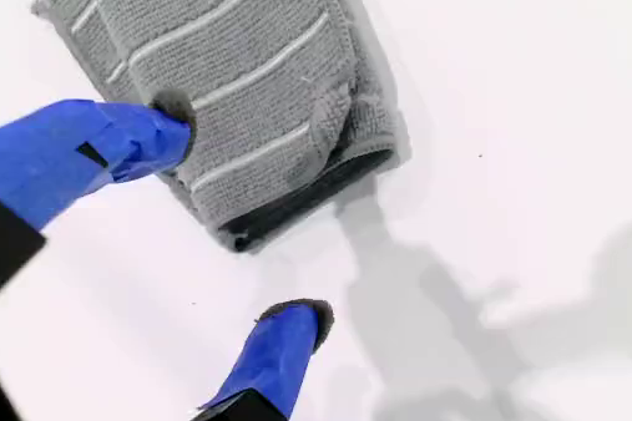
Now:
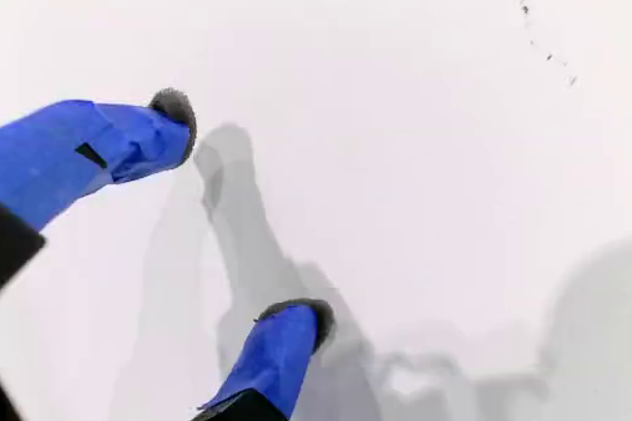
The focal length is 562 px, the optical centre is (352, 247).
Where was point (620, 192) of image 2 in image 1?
out of view
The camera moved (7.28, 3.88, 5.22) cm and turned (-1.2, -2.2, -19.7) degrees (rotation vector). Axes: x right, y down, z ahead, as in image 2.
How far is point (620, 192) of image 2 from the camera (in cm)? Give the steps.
Same point in image 1: out of view, so can't triangulate
Depth ~ 11.0 cm
